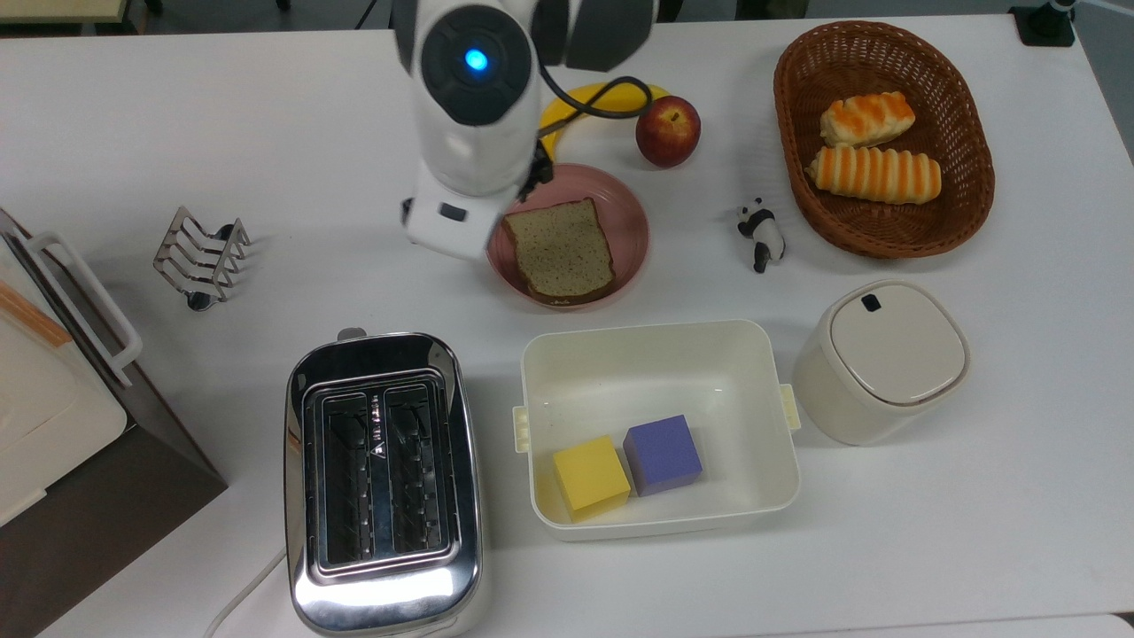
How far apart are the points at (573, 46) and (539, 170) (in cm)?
19.1
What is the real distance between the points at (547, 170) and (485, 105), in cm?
26.6
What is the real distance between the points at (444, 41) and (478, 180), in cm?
12.3
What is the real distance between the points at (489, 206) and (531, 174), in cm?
17.7
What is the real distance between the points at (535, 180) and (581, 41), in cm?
24.2
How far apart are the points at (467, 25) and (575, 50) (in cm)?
10.2
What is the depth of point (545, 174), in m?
0.750
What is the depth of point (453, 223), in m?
0.609
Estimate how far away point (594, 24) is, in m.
0.533
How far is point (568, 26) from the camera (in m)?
0.534
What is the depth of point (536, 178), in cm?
77.2
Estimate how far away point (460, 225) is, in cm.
60.9
